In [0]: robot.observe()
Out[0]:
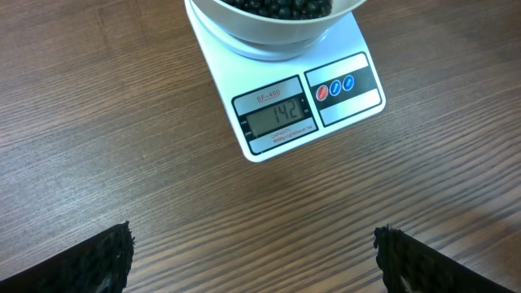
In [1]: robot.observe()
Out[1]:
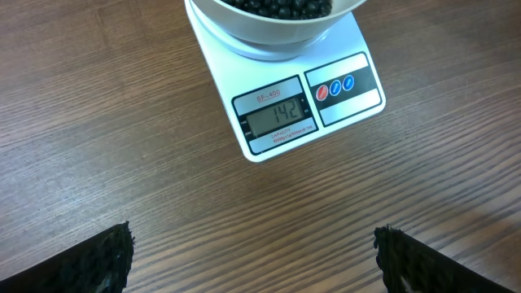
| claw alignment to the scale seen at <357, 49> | Right by 9.4 centimeters and up by 4.5 centimeters. |
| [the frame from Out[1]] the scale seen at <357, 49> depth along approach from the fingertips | 20.0 centimeters. |
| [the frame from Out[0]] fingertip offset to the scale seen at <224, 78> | Left by 3.2 centimeters, up by 2.5 centimeters and forward by 16.6 centimeters. |
